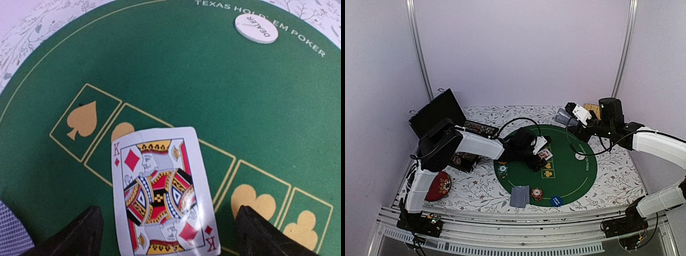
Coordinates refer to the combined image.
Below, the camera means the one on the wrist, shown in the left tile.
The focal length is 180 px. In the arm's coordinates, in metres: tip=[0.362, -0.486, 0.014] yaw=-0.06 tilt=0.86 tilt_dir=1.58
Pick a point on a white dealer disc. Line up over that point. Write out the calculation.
White dealer disc: at (256, 27)
Spot straight below the gripper: (169, 217)
Gap right in the picture: about 0.089 m
Gap up in the picture: about 0.162 m
Picture right, in the arm's axes = (cos(yaw), sin(yaw)) = (cos(-0.06), sin(-0.06)) = (0.998, -0.060)
Picture up, in the arm's axes = (-sin(yaw), cos(yaw)) = (0.060, 0.998)
Move = gap right * picture right + gap up * picture up = 0.089 * (0.998, -0.060) + 0.162 * (0.060, 0.998) = (0.099, 0.156) m
Target = tip + move = (0.362, -0.486) + (0.099, 0.156) = (0.461, -0.330) m
Length of the move = sqrt(0.099^2 + 0.156^2) = 0.185 m
Lined up to begin with (within 0.02 m)? 0.185 >= 0.02, so no
